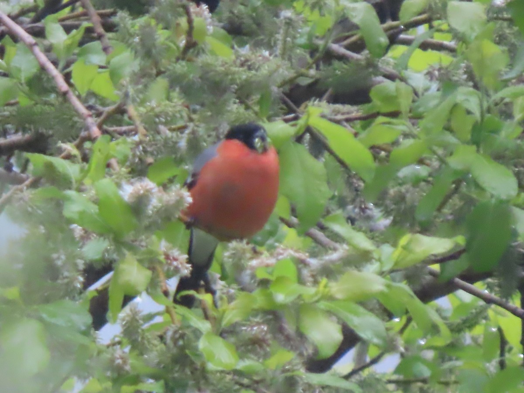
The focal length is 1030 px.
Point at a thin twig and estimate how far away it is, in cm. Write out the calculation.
Location: (391, 27)
Opposite edges: (339, 44), (430, 16)
Size in pixels = sqrt((430 - 339)**2 + (44 - 16)**2) = 95 px
Real size ~ 7.5 cm
Depth = focal length * real size / size in pixels = 1030 * 7.5 / 95 = 81.3 cm
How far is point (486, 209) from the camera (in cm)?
68.3
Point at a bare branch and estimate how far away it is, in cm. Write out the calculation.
Location: (426, 43)
Opposite edges: (396, 39), (456, 48)
Size in pixels = sqrt((456 - 396)**2 + (48 - 39)**2) = 61 px
Real size ~ 5.2 cm
Depth = focal length * real size / size in pixels = 1030 * 5.2 / 61 = 87.8 cm
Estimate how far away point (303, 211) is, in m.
0.684
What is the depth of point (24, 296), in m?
0.601
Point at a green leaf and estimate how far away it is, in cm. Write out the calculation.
Location: (303, 184)
Opposite edges: (291, 142), (314, 223)
Size in pixels = sqrt((314 - 291)**2 + (223 - 142)**2) = 84 px
Real size ~ 5.7 cm
Depth = focal length * real size / size in pixels = 1030 * 5.7 / 84 = 69.9 cm
